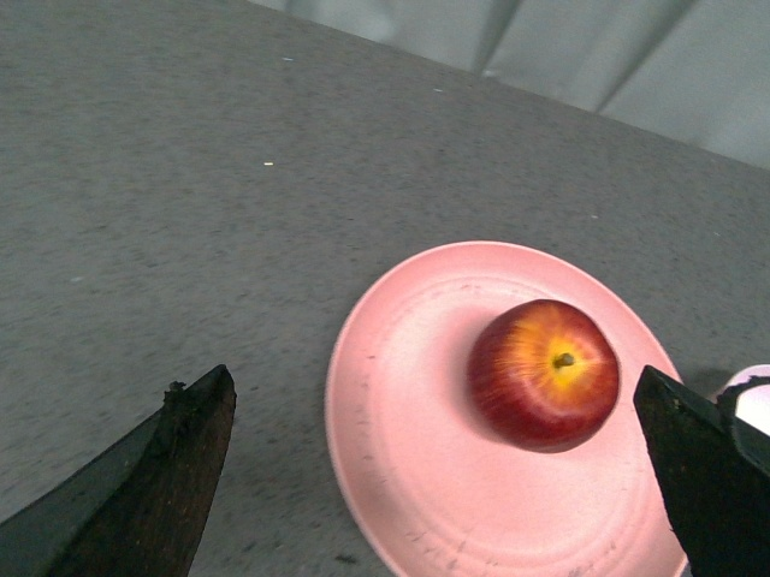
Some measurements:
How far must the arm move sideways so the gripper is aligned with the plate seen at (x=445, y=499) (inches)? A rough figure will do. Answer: Estimate: 1 in right.
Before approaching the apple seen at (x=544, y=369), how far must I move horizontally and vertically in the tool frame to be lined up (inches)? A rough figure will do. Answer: The gripper should go 3 in right and 3 in down.
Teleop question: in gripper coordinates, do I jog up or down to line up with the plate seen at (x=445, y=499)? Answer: In the gripper frame, the vertical direction toward the plate seen at (x=445, y=499) is down.
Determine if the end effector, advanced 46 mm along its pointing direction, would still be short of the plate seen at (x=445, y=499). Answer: yes
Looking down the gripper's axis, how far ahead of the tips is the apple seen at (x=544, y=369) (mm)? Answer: The apple seen at (x=544, y=369): 107 mm.
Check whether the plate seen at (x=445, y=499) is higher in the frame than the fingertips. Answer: No.
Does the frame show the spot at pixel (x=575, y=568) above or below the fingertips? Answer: In the frame, the spot at pixel (x=575, y=568) is below the fingertips.
